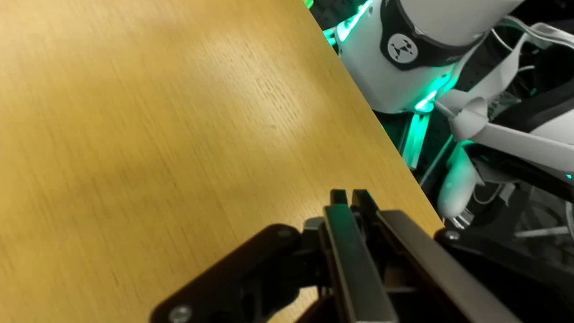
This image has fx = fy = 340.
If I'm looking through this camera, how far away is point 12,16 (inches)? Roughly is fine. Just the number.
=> 11
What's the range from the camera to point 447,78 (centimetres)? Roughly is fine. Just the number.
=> 45
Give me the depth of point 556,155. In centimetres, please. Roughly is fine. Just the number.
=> 36
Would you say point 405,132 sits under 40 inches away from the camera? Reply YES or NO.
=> YES
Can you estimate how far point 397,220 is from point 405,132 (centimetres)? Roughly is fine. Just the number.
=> 43
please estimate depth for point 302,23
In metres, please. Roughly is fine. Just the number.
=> 0.36
